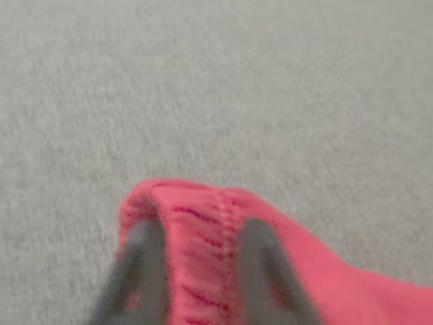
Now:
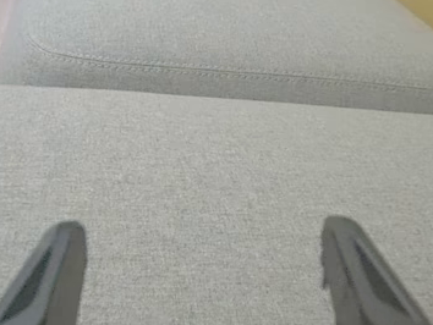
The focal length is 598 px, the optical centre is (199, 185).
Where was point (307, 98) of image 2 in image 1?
out of view
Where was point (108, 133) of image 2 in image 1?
out of view
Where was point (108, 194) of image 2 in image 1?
out of view
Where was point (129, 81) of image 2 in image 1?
out of view
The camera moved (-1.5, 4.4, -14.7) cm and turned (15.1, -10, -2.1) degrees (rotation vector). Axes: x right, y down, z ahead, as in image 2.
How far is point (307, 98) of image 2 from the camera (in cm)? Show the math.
Match in image 1: out of view, so can't triangulate
Depth ≈ 63.7 cm
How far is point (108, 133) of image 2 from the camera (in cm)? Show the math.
Match in image 1: out of view, so can't triangulate
Depth ≈ 37.4 cm
